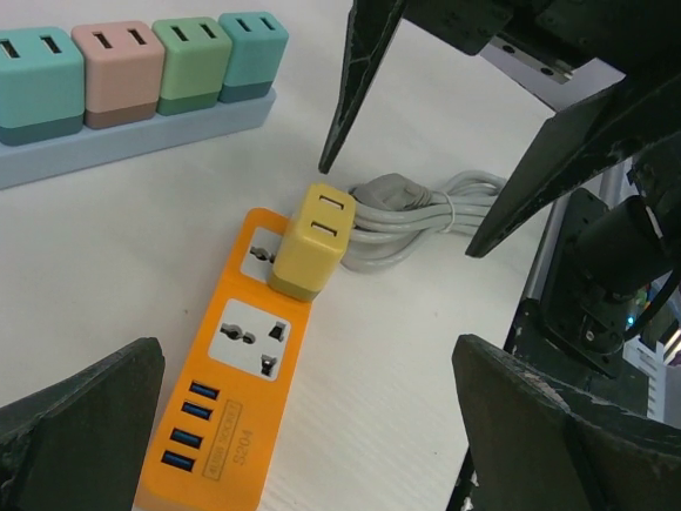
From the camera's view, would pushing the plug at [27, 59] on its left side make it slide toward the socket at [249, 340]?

yes

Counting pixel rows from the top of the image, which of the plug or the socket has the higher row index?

the socket

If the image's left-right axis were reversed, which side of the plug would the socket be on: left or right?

left

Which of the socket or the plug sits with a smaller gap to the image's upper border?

the plug

